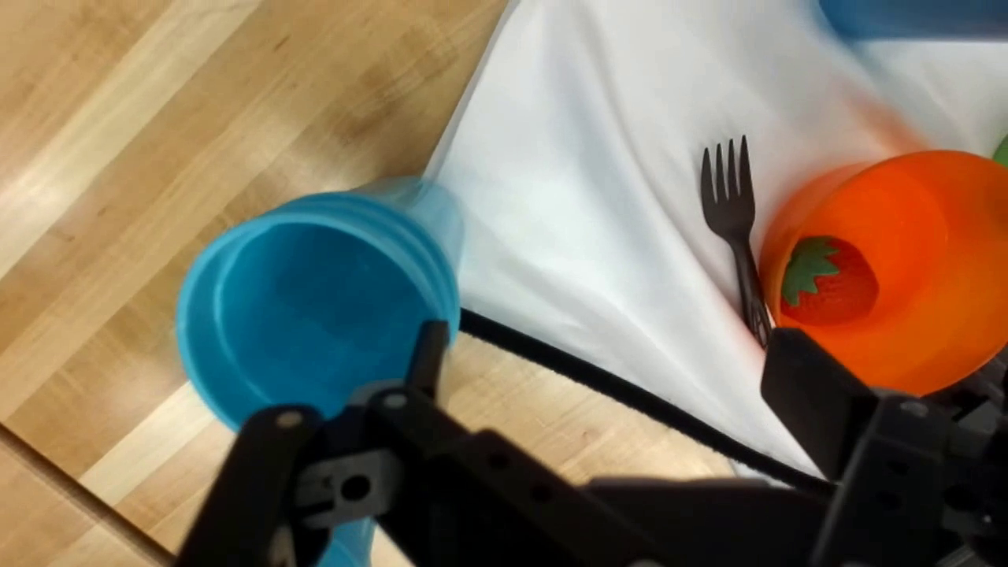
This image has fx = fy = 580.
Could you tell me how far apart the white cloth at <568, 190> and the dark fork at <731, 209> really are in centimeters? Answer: 8 centimeters
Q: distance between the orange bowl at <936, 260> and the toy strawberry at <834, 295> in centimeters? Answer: 8 centimeters
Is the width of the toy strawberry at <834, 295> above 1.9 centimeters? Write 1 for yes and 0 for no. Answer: 1
